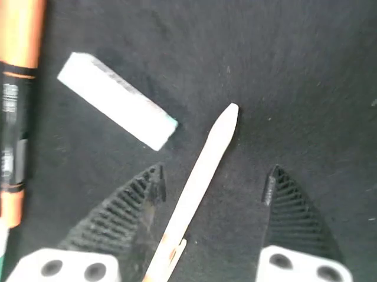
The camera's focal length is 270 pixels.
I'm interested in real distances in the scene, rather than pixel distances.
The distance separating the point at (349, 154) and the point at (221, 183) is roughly 7.2cm.
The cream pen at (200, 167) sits 15.3cm from the camera.
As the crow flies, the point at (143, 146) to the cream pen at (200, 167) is 3.6cm.
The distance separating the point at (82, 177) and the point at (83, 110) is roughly 4.1cm.
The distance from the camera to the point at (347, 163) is 14.5cm.
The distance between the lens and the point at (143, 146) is 15.9cm.
